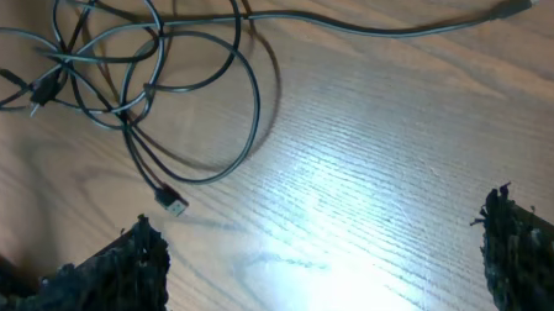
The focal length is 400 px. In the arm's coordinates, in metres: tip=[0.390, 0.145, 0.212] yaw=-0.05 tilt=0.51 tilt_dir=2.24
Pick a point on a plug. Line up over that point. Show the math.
Plug: pixel (170, 201)
Where the gripper would land: (412, 133)
Error right in the image: about -0.232 m
Error up in the image: about -0.081 m
Image right, in the arm's axes = (cos(yaw), sin(yaw)) = (cos(-0.05), sin(-0.05)) = (0.999, -0.050)
Image up, in the arm's axes = (-sin(yaw), cos(yaw)) = (0.050, 0.999)
Move = error right * image right + error up * image up = -0.232 * (0.999, -0.050) + (-0.081) * (0.050, 0.999) = (-0.236, -0.069) m
Goal = tip + move = (0.390, 0.145) + (-0.236, -0.069) = (0.154, 0.076) m
Length of the move = sqrt((-0.236)^2 + (-0.069)^2) = 0.246 m
Lined up before moving (within 0.02 m)? 0.246 >= 0.02, so no
